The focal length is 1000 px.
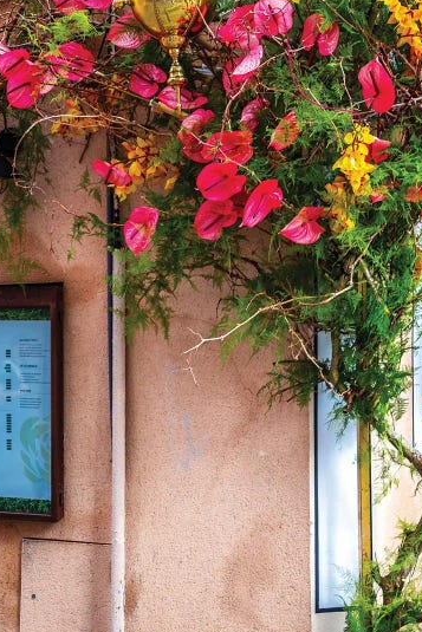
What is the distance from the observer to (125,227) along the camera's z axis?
158 inches

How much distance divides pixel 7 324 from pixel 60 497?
899 millimetres

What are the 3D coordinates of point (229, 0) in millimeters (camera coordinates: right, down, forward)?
(79, -1324, 4122)

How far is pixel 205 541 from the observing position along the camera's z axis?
4.66 meters

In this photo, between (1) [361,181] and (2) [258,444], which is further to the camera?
(2) [258,444]

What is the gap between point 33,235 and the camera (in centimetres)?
504

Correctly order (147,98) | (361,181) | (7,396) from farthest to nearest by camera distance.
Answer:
(7,396) → (147,98) → (361,181)

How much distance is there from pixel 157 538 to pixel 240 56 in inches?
88.8

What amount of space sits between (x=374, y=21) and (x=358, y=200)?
2.48ft

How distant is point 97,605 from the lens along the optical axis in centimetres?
485

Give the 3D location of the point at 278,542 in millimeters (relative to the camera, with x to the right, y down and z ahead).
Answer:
(303, 1018, 4514)

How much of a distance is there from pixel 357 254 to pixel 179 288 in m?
1.09

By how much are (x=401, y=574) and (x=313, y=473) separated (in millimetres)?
569

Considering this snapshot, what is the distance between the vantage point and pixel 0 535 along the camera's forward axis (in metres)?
5.10

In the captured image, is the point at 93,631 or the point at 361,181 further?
the point at 93,631

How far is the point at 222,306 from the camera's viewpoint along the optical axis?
181 inches

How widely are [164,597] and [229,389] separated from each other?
1.02 metres

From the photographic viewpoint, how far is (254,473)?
4.58 meters

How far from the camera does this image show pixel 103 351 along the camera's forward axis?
487 centimetres

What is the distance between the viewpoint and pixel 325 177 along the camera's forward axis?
384 cm

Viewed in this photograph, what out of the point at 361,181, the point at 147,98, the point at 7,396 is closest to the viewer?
the point at 361,181

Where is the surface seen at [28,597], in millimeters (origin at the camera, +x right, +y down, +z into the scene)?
(-893, 1380, 4991)

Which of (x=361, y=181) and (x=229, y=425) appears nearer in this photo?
(x=361, y=181)
